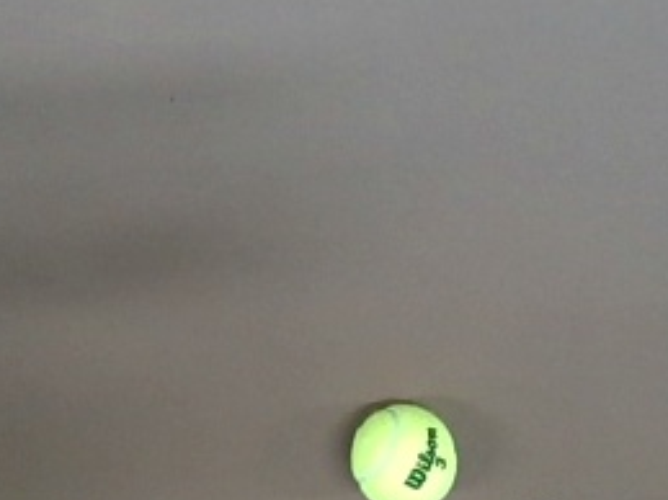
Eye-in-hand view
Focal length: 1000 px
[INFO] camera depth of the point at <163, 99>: 612 mm.
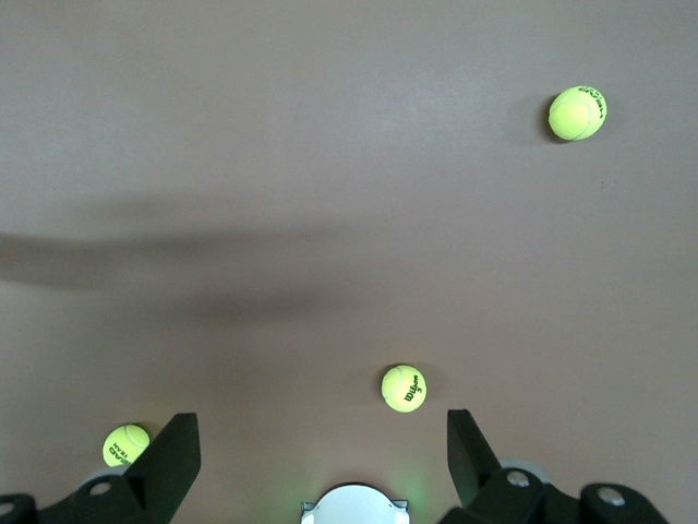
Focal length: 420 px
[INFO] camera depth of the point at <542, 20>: 542 mm.
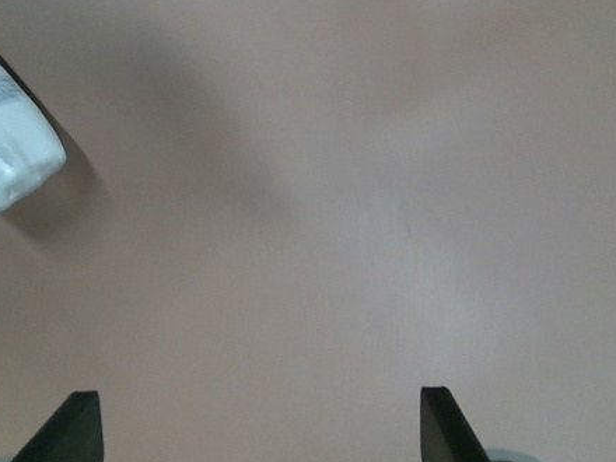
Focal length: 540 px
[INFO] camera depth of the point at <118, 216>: 382 mm.
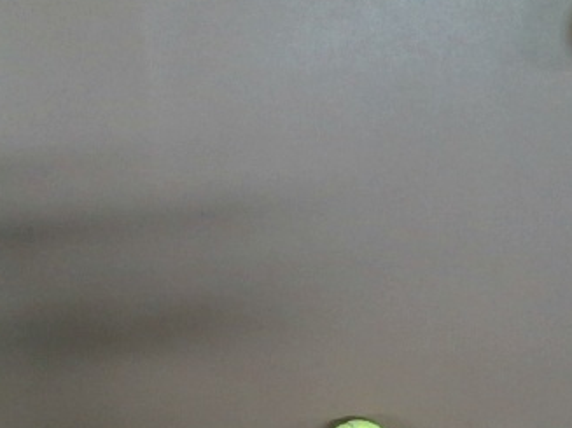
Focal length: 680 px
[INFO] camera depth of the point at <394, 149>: 615 mm.
